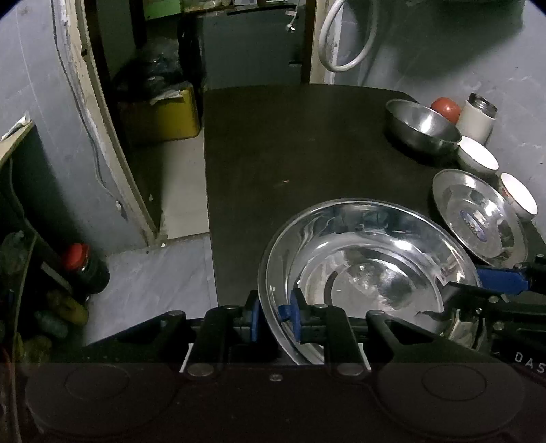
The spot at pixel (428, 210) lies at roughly 26.1 centimeters from the camera.
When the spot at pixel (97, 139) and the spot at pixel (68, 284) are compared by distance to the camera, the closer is the spot at pixel (97, 139).
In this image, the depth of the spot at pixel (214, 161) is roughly 29.4 centimeters.
